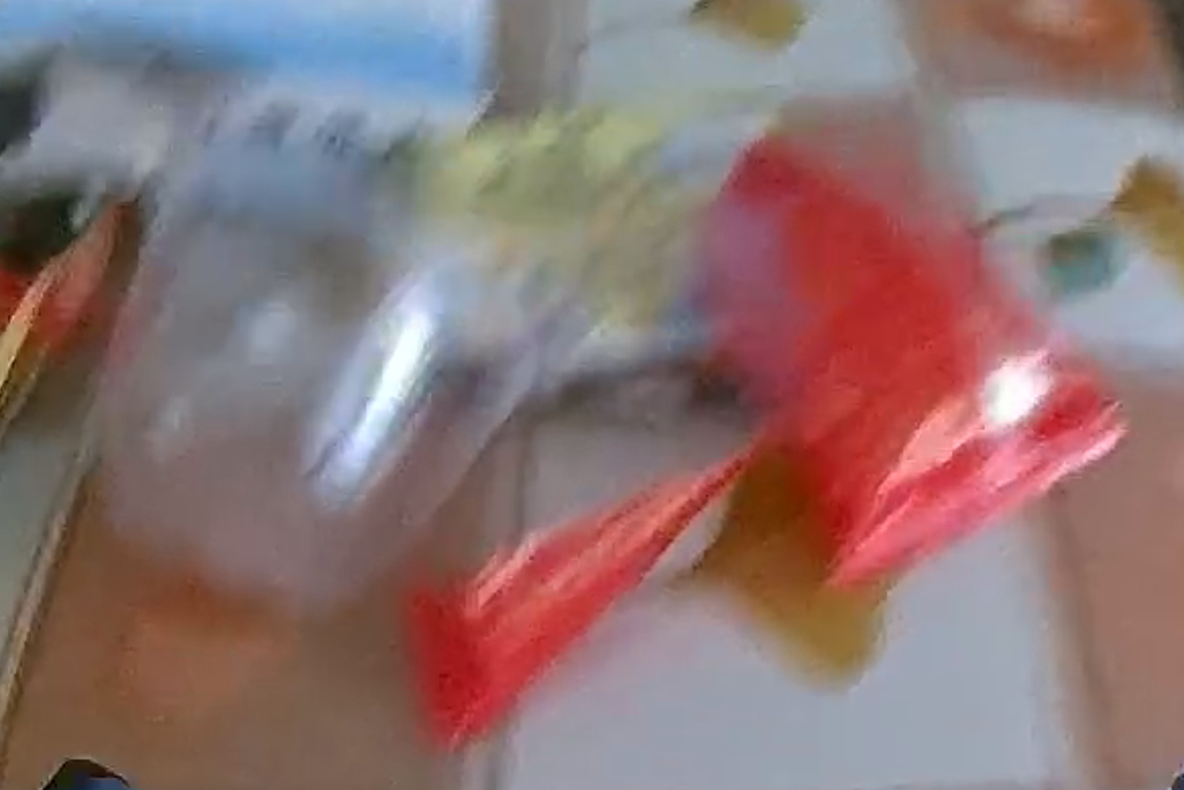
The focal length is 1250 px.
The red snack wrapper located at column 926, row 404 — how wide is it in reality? about 5.1 centimetres
